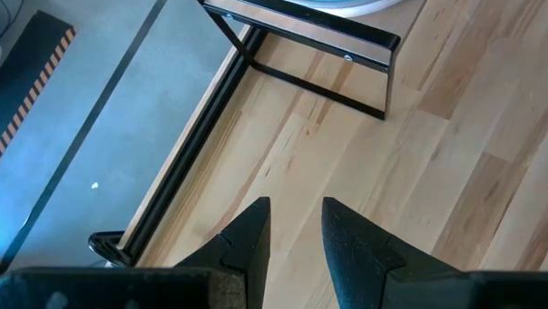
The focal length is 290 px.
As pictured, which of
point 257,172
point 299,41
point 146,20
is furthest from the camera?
point 146,20

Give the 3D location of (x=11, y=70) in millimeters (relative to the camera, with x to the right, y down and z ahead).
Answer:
(-1814, -579, 2014)

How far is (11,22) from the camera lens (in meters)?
2.15

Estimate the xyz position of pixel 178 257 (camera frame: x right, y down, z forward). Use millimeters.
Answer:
(-132, 142, 401)

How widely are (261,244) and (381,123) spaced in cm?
32.5

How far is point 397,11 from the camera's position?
234 mm

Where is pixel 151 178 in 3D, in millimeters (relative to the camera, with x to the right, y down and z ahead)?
(-613, 121, 1470)

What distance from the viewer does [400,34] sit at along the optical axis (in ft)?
0.75

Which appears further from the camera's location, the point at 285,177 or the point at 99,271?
the point at 285,177

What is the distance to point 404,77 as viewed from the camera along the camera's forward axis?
0.37 metres

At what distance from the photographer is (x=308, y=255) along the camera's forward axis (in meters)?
0.35

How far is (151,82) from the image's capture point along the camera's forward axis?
1.62 meters

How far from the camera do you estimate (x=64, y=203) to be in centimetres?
160.6

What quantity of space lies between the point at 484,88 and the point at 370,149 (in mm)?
146

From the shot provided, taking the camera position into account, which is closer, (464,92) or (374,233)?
(374,233)

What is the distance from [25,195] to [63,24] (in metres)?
1.15

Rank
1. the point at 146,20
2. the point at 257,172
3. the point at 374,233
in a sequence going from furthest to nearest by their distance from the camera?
the point at 146,20
the point at 257,172
the point at 374,233

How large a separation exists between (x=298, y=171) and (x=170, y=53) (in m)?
1.51

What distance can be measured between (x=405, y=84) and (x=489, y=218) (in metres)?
0.18

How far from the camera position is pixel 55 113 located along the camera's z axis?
1793mm

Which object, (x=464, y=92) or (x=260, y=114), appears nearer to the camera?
(x=464, y=92)

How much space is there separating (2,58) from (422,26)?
276.7 centimetres

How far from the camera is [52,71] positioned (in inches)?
74.57
